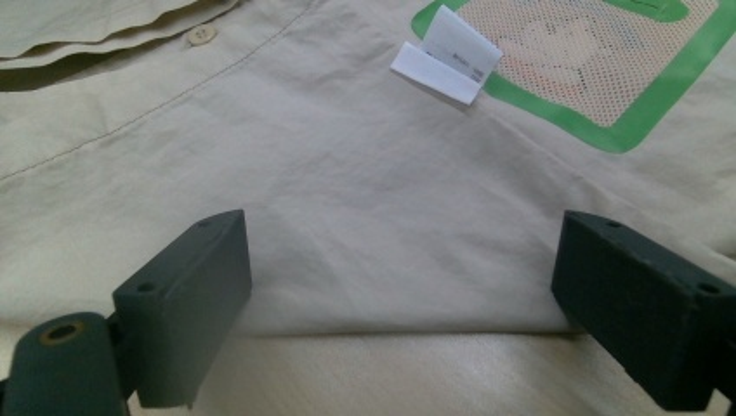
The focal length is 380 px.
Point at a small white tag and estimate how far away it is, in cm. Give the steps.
Position in the image: (459, 47)
Edges: (431, 26), (492, 66)
Apparent size = sqrt((492 - 431)^2 + (66 - 26)^2) = 73 px
Actual size: about 2.4 cm
Depth = focal length * actual size / apparent size = 380 * 2.4 / 73 = 12.5 cm
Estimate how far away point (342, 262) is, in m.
0.101
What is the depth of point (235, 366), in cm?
8.9
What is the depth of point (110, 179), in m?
0.114
